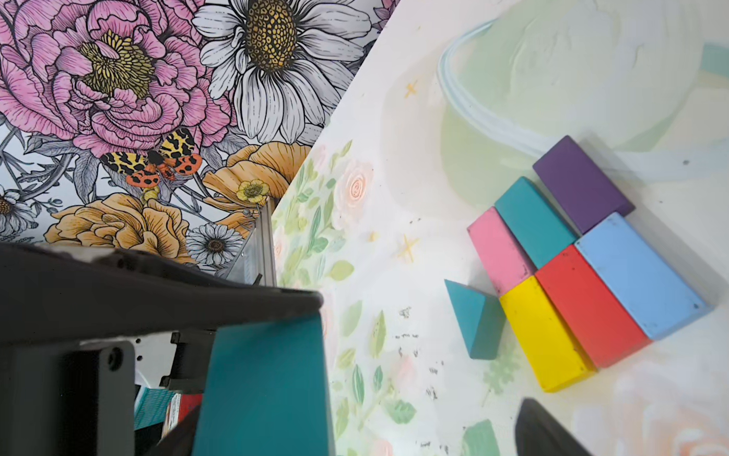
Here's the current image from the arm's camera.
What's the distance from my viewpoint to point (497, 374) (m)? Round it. Approximately 0.26 m
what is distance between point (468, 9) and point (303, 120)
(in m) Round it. Approximately 0.35 m
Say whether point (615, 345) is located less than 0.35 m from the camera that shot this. Yep
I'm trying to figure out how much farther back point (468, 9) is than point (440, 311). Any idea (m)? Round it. Approximately 0.06 m
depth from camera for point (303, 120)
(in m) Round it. Approximately 0.63 m
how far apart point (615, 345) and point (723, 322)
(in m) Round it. Approximately 0.05 m
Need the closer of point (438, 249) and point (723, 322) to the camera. Point (723, 322)
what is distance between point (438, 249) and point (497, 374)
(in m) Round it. Approximately 0.11 m
